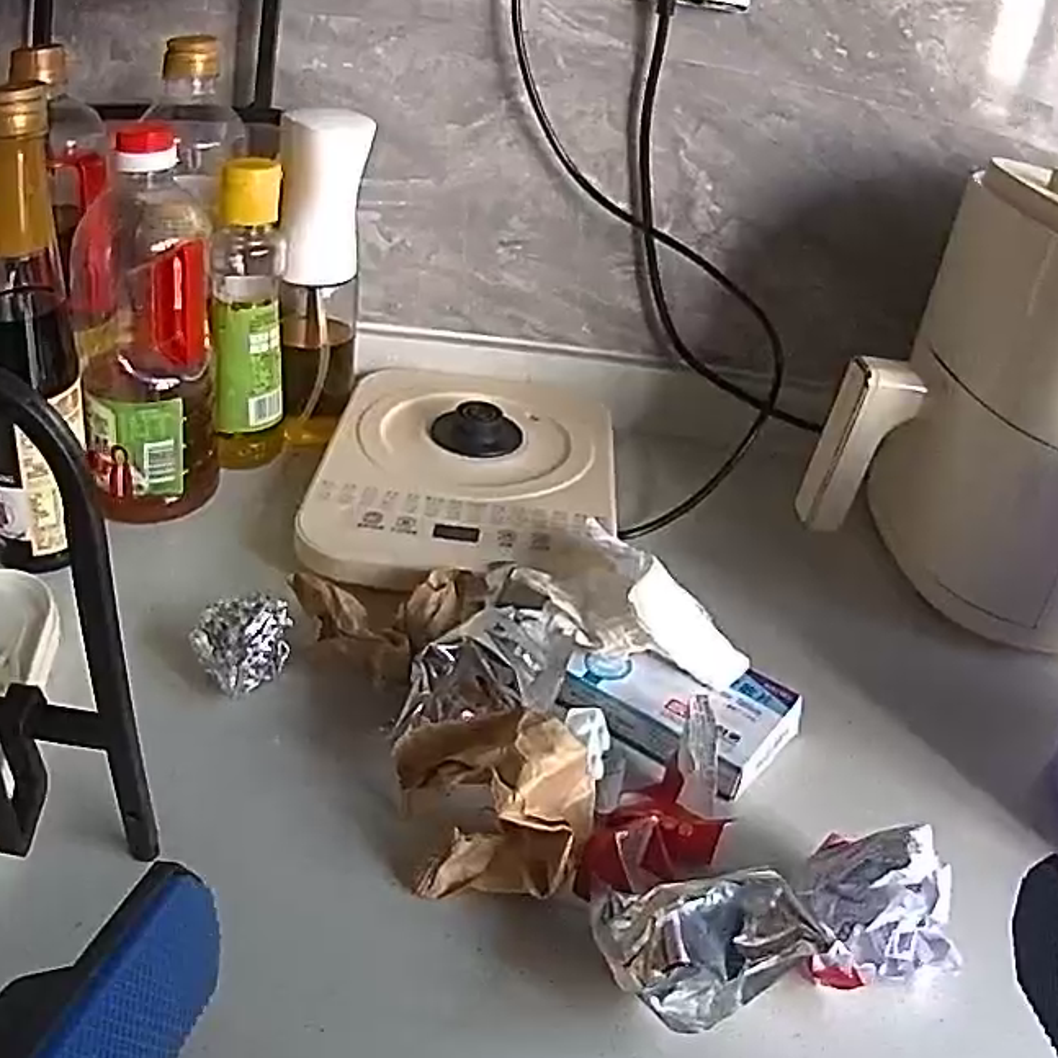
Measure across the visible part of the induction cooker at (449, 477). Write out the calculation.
Real size ~ 17.8 cm
Opposite edges: (311, 477), (614, 477)
Size in pixels = 614 - 311 = 303 px
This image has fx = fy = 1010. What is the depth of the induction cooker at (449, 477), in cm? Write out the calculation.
Distance from the camera = focal length * real size / size in pixels = 1010 * 17.8 / 303 = 59.3 cm
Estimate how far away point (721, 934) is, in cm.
33.5
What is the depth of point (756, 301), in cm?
67.9
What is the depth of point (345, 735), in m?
0.435
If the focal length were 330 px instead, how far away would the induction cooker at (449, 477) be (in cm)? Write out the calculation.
Distance from the camera = focal length * real size / size in pixels = 330 * 17.8 / 303 = 19.4 cm
